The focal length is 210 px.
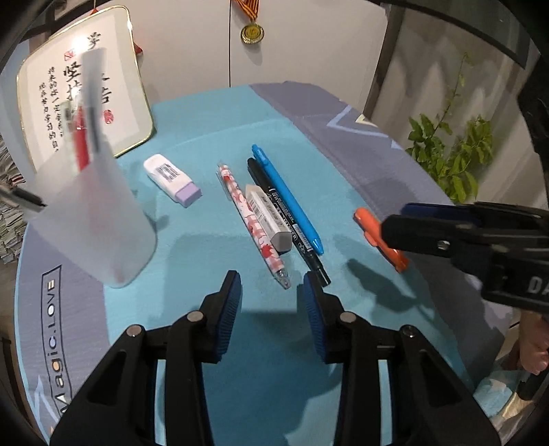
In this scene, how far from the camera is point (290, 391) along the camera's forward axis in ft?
0.32

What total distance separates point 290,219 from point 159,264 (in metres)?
0.11

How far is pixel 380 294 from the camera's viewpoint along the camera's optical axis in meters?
0.14

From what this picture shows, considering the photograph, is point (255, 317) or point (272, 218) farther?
point (272, 218)

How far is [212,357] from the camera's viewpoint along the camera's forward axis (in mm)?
62

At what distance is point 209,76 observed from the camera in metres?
0.45

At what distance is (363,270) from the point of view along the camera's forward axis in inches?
5.98

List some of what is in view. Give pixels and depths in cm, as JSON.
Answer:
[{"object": "purple-ended eraser", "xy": [172, 180], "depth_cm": 17.1}, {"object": "worktop", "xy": [213, 113], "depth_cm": 27.7}, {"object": "frosted cup", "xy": [100, 220], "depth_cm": 8.7}]

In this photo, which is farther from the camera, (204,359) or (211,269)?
(211,269)

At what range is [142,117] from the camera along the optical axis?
21.1 centimetres

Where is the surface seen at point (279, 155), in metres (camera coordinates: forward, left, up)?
(0.224, -0.004, 0.076)

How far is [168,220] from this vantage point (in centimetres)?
16.5

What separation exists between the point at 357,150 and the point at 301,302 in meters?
0.21

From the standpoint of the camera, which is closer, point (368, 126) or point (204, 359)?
point (204, 359)

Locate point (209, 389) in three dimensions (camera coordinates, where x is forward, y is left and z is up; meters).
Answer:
(0.095, 0.040, -0.102)

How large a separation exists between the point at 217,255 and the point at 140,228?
6.2 centimetres

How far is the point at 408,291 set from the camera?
0.14 metres

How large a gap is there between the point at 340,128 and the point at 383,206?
147mm
